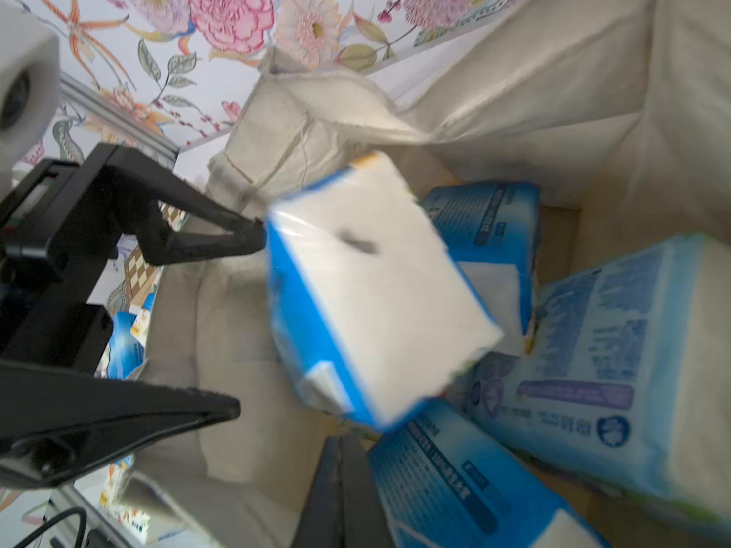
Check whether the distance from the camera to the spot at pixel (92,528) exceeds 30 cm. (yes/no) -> Yes.
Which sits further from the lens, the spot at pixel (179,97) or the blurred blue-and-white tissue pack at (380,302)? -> The spot at pixel (179,97) is the farther one.
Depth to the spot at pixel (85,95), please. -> That's 66 cm.
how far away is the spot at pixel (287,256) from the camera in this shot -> Maybe 13 cm.
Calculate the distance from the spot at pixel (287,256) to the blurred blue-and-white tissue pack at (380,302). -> They're about 4 cm apart.
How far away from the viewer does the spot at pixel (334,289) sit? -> That's 13 cm.
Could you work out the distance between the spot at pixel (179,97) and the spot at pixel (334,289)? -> Estimated: 75 cm.
